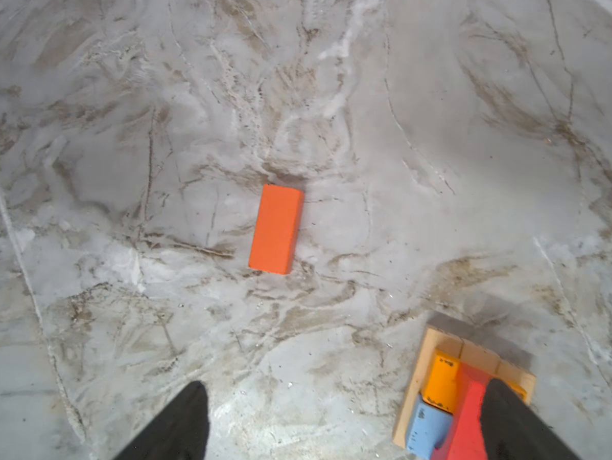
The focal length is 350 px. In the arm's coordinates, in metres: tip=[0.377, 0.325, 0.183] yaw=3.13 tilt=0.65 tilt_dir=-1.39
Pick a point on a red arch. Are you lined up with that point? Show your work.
Red arch: at (459, 445)
Going straight down, the gripper lands at: (374, 313)
Gap right in the picture ≈ 0.048 m
Gap up in the picture ≈ -0.055 m
Picture right, in the arm's axes = (cos(yaw), sin(yaw)) = (cos(3.13), sin(3.13)) = (-1.000, 0.012)
Picture up, in the arm's axes = (-sin(yaw), cos(yaw)) = (-0.012, -1.000)
Move = gap right * picture right + gap up * picture up = 0.048 * (-1.000, 0.012) + (-0.055) * (-0.012, -1.000) = (-0.047, 0.056) m
Goal = tip + move = (0.377, 0.325) + (-0.047, 0.056) = (0.330, 0.381) m
Distance to move = sqrt((-0.047)^2 + 0.056^2) = 0.073 m
Lined up (within 0.02 m)? 0.073 >= 0.02, so no
